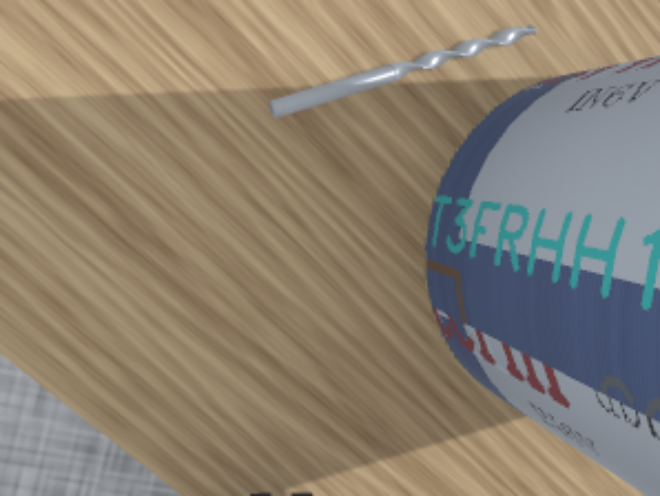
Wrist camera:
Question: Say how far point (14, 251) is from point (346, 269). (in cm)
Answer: 5.8

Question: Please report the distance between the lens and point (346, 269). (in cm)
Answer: 11.4

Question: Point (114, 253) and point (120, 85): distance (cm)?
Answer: 2.8

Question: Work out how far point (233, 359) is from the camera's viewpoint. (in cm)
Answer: 11.0

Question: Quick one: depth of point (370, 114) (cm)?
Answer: 11.1

